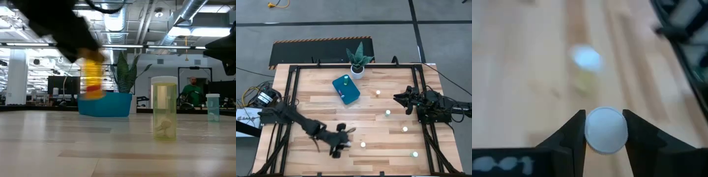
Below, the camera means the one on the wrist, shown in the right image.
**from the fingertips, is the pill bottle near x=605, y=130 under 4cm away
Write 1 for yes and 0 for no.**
1

